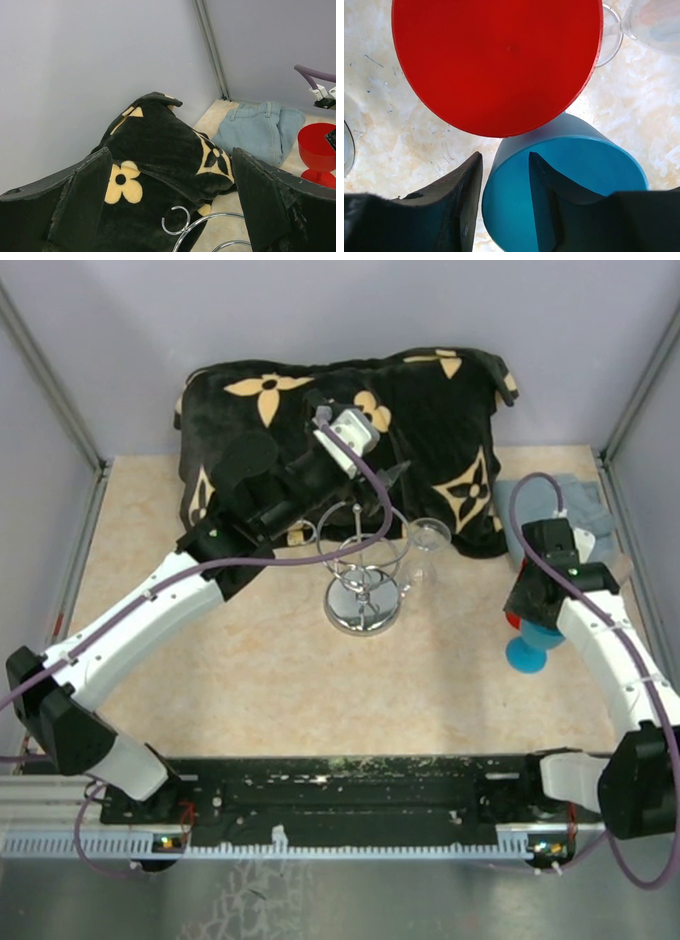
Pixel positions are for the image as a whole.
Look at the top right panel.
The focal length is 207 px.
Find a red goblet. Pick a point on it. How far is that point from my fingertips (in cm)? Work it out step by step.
Where the fingertips would meet: at (506, 155), depth ≈ 14.9 cm
Red goblet: at (496, 58), depth ≈ 8.5 cm
Ahead = object depth − fingertip depth = 8.5 − 14.9 = -6.4 cm
Right of the fingertips ≈ -0.3 cm
Down from the fingertips ≈ -4.9 cm
Total distance = √(ahead² + right² + down²) = √((-6.4)² + (-0.3)² + (-4.9)²) = 8.1 cm
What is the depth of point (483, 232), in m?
0.319
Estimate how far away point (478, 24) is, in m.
0.081
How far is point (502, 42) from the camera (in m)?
0.083
